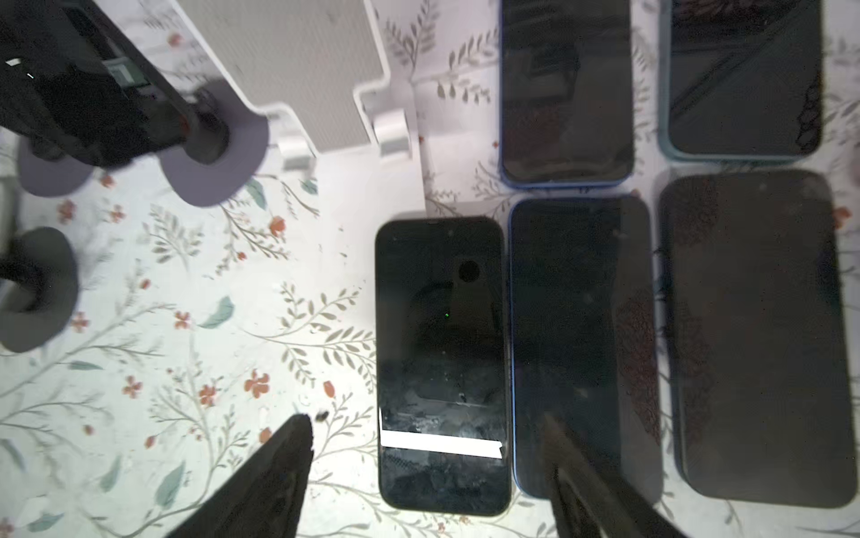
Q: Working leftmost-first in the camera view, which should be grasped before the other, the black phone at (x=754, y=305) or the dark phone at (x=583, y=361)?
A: the dark phone
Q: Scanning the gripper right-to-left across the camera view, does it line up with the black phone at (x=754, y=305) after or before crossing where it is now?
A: before
